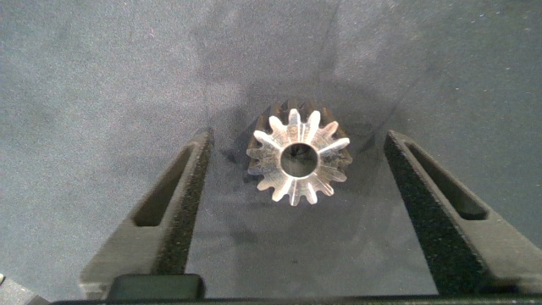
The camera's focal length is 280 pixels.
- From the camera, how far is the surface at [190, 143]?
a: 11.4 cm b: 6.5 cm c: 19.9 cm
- a
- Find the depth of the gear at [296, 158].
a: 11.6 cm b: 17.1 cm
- a
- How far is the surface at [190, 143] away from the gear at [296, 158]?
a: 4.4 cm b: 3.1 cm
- a
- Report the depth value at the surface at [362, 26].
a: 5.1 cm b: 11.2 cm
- b
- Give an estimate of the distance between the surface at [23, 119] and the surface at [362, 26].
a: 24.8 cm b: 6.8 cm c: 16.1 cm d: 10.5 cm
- c
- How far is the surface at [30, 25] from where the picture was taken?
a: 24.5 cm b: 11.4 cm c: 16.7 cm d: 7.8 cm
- b
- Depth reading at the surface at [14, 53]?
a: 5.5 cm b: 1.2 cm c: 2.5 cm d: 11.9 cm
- d
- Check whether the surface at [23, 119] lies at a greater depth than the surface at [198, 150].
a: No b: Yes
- b
